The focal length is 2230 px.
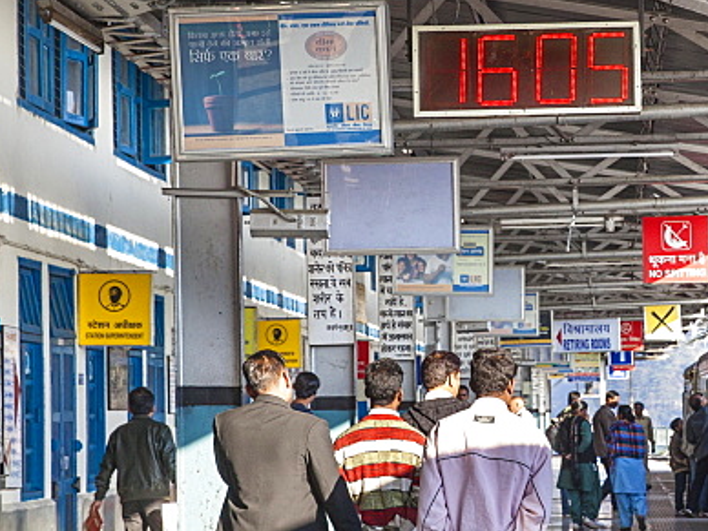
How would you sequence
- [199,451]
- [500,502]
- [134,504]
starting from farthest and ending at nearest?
[134,504]
[199,451]
[500,502]

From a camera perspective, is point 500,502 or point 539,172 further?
point 539,172

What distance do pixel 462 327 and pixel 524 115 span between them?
3057cm

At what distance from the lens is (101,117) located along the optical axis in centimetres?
2293

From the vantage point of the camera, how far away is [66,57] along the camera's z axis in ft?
70.1

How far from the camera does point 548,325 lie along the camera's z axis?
69.3 m

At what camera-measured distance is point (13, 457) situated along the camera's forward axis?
19.9 meters

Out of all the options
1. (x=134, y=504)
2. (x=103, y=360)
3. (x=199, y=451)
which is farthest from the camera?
(x=103, y=360)

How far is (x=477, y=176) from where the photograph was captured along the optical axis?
31.3 m

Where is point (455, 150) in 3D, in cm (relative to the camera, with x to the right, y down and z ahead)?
(116, -132, 2566)

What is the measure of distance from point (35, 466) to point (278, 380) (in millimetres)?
11009

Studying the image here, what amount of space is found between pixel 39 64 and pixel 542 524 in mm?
11767

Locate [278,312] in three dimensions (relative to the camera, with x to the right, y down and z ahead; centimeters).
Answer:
(-113, 72, 3393)

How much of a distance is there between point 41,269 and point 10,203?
1698mm

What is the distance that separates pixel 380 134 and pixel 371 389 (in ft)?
11.9

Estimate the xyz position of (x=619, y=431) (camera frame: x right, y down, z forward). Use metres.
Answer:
(3.50, 2.20, 29.30)

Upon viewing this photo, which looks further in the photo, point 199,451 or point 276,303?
point 276,303

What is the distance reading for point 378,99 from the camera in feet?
47.0

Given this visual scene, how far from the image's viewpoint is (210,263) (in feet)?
49.3

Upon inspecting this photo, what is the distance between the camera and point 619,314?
2781 inches

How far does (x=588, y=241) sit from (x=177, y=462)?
2938 centimetres

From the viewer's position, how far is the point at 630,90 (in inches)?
580

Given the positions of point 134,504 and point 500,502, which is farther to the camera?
point 134,504
